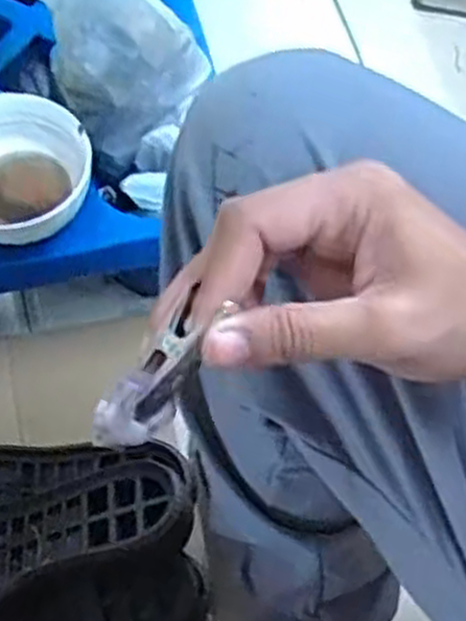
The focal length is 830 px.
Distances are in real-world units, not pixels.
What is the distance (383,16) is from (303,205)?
0.748 metres

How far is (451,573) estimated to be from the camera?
0.331 meters

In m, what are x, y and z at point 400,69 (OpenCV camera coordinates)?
(0.180, -0.256, 0.937)

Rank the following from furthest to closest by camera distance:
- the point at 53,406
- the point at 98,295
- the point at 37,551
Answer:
the point at 98,295
the point at 53,406
the point at 37,551

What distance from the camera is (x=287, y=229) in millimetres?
260

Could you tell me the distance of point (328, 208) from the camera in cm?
26.4

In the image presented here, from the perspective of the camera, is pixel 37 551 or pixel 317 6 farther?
pixel 317 6

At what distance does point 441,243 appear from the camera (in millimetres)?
267

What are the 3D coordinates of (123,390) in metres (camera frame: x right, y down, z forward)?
(-0.034, 0.025, 0.257)

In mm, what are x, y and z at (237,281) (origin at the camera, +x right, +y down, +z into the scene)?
(1, -9, 260)

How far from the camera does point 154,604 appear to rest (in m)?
0.580

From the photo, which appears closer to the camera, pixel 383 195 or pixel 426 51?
pixel 383 195

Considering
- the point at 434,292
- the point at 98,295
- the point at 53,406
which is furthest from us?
the point at 98,295

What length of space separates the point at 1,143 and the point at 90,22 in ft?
0.370

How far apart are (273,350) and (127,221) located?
420mm

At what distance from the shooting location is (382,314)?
0.253m

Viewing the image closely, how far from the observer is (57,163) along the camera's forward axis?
0.644 metres

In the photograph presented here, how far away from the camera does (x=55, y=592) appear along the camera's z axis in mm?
586

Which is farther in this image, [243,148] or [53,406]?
[53,406]

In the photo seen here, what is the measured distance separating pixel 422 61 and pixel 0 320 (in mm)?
525

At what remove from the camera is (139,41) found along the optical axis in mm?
623

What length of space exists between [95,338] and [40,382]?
0.064 m

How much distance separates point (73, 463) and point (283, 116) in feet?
1.200
